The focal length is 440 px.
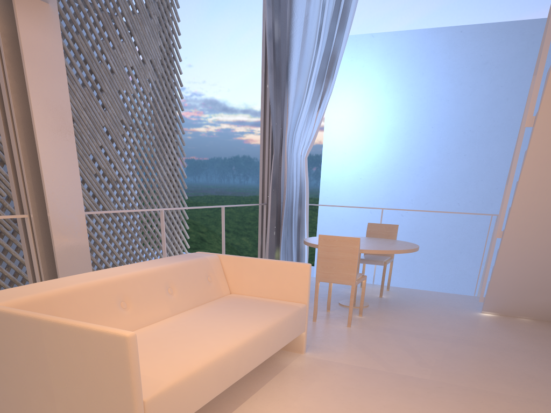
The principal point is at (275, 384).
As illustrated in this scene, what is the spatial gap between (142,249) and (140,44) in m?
1.79

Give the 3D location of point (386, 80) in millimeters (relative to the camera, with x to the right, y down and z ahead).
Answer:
(1934, -5322, 7745)

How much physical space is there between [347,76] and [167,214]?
5238mm

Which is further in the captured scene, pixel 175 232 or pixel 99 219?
pixel 175 232

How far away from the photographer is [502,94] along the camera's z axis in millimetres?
7162

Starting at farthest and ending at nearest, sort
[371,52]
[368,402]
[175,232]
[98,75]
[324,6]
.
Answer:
[371,52] → [175,232] → [98,75] → [324,6] → [368,402]

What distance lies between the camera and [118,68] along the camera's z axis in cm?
381

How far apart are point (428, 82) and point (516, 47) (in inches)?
52.0

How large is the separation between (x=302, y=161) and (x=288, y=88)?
420mm

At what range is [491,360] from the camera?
176cm

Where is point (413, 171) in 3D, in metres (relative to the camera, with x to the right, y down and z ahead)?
(2.52, -3.89, 8.08)

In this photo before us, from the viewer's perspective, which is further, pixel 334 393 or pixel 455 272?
pixel 455 272

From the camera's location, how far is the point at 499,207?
7.73m

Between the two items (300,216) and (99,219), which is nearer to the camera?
(300,216)

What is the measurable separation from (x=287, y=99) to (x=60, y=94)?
178 centimetres

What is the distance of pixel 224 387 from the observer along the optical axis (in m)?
1.19

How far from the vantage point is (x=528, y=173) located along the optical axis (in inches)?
59.2

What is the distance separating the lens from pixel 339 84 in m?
8.06

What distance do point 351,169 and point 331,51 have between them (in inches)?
252

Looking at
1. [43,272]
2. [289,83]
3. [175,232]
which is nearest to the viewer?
[43,272]

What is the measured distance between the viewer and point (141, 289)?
1.34 m

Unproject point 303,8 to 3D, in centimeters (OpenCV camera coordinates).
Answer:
(16, -218, 257)

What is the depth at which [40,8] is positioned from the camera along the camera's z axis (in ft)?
4.20
